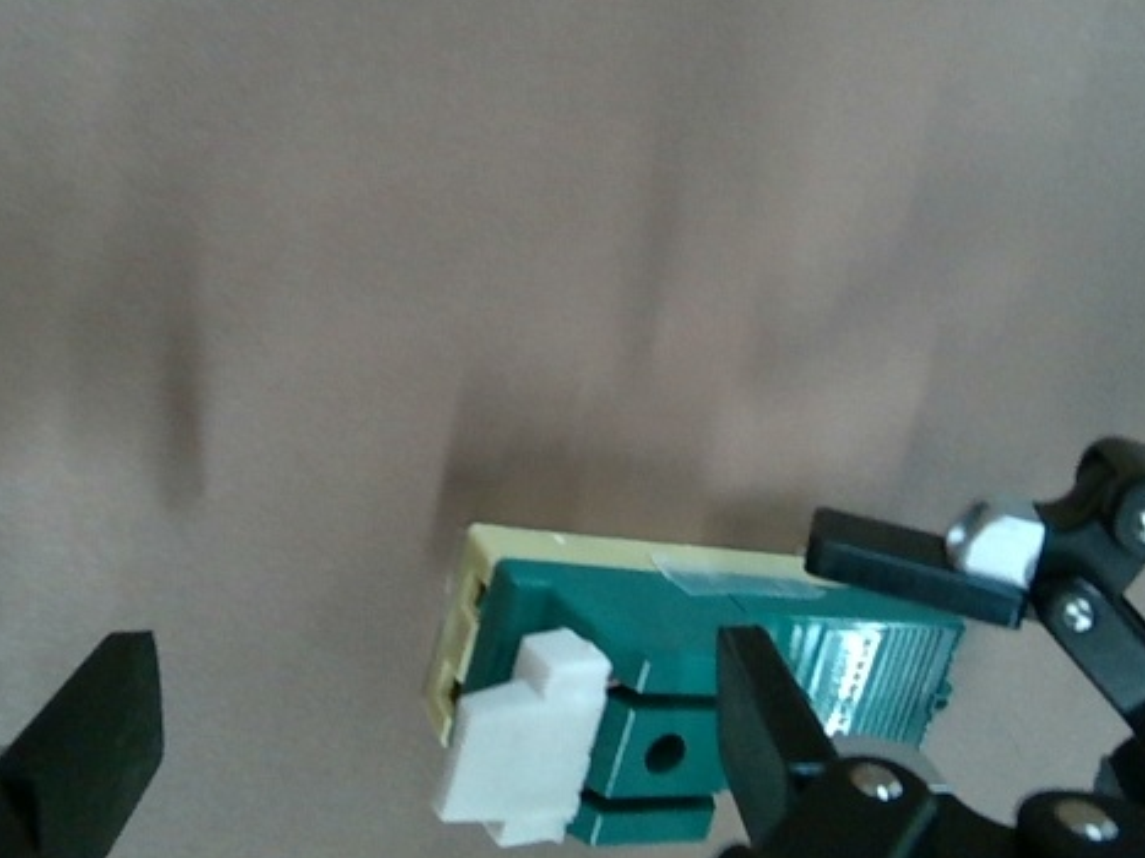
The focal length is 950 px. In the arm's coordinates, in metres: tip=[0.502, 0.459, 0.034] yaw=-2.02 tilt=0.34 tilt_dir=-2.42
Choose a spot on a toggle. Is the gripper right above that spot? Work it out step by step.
Toggle: pixel (523, 766)
Where the gripper would land: (391, 543)
Offset right in the picture ~ 0.013 m
Offset up in the picture ~ -0.022 m
Picture right, in the arm's axes = (cos(yaw), sin(yaw)) = (cos(-2.02), sin(-2.02)) = (-0.434, -0.901)
Picture up, in the arm's axes = (-sin(yaw), cos(yaw)) = (0.901, -0.434)
Move = offset right * picture right + offset up * picture up = 0.013 * (-0.434, -0.901) + (-0.022) * (0.901, -0.434) = (-0.025, -0.002) m
New position = tip + move = (0.502, 0.459) + (-0.025, -0.002) = (0.477, 0.457) m
Distance to move = sqrt((-0.025)**2 + (-0.002)**2) = 0.025 m
Lined up (within 0.02 m)? 0.025 >= 0.02, so no
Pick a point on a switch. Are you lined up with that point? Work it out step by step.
Switch: pixel (655, 665)
Where the gripper would land: (391, 543)
Offset right in the picture ~ 0.039 m
Offset up in the picture ~ -0.009 m
Picture right, in the arm's axes = (cos(yaw), sin(yaw)) = (cos(-2.02), sin(-2.02)) = (-0.434, -0.901)
Picture up, in the arm's axes = (-sin(yaw), cos(yaw)) = (0.901, -0.434)
Move = offset right * picture right + offset up * picture up = 0.039 * (-0.434, -0.901) + (-0.009) * (0.901, -0.434) = (-0.025, -0.031) m
New position = tip + move = (0.502, 0.459) + (-0.025, -0.031) = (0.477, 0.428) m
Distance to move = sqrt((-0.025)**2 + (-0.031)**2) = 0.040 m
Lined up (within 0.02 m)? 0.040 >= 0.02, so no
